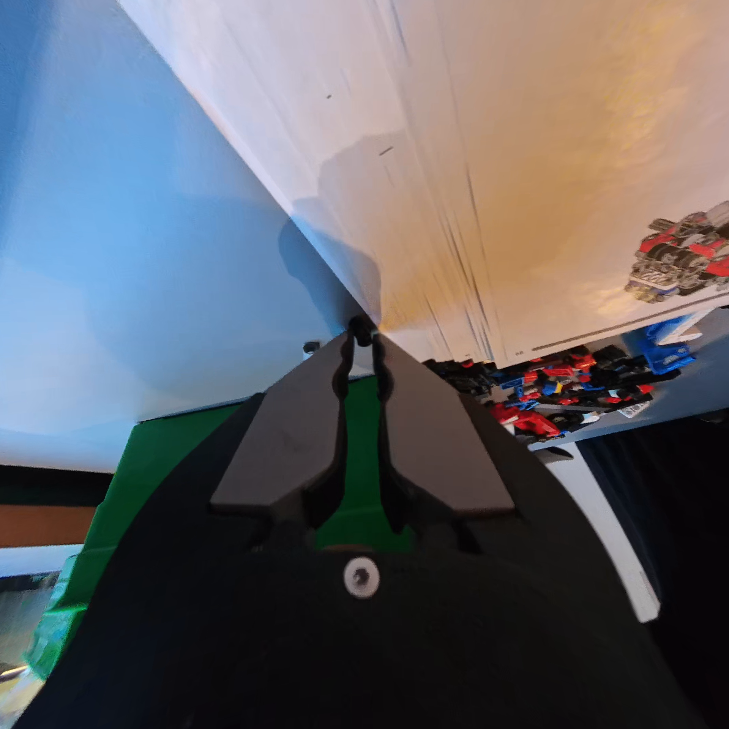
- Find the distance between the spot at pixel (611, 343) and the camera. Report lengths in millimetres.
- 198 millimetres
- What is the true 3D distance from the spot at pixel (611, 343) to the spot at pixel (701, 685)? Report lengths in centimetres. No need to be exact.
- 38 centimetres
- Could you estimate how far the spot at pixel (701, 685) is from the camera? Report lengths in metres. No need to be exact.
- 0.30 metres
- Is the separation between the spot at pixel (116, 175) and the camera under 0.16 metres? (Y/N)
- Y
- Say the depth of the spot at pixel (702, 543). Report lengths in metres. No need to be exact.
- 0.35 metres
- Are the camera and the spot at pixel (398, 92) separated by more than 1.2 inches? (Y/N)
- Y
